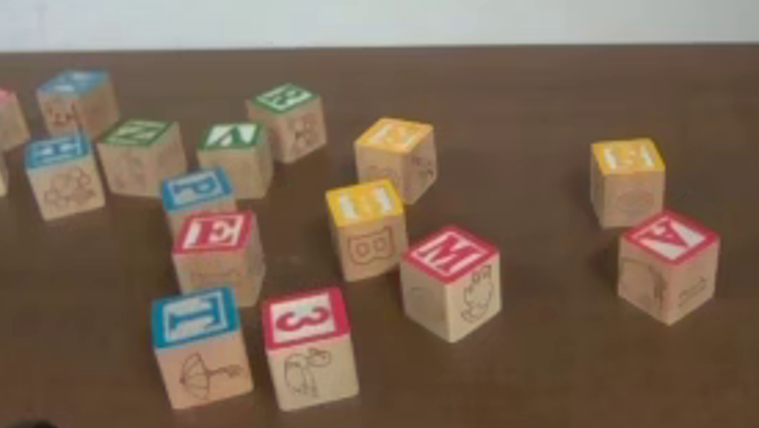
Question: Which side of the yellow block near (365,200) is the pale block near (666,247) on, left or right?
Answer: right

Question: Gust hitting the pale block near (666,247) on its outward-facing side: would it move left or right in the photo?
Answer: left

